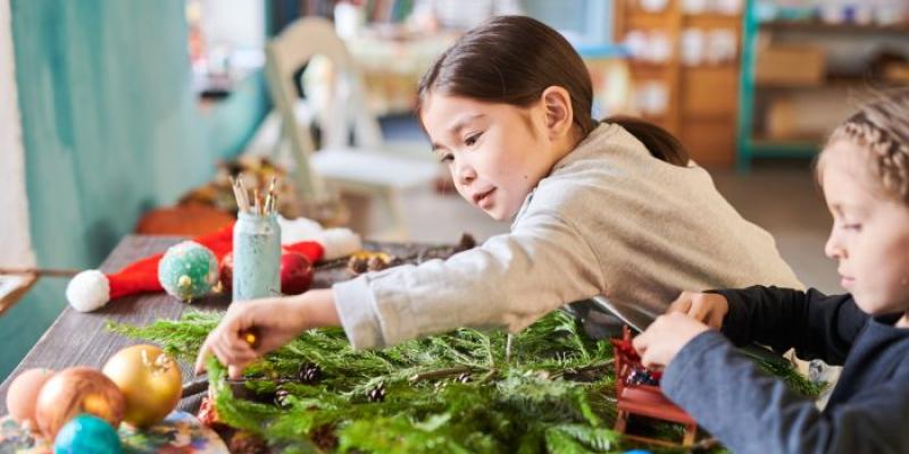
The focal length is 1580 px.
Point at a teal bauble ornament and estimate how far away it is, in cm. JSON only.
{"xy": [188, 270], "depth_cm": 194.9}
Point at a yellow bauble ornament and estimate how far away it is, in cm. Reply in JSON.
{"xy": [146, 383], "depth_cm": 152.3}
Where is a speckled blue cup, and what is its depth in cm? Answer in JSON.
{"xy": [256, 257], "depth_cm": 185.3}
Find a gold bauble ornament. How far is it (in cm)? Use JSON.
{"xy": [77, 400], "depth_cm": 147.0}
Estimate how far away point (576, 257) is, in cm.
160.6
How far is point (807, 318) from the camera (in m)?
1.695
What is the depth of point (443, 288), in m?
1.507
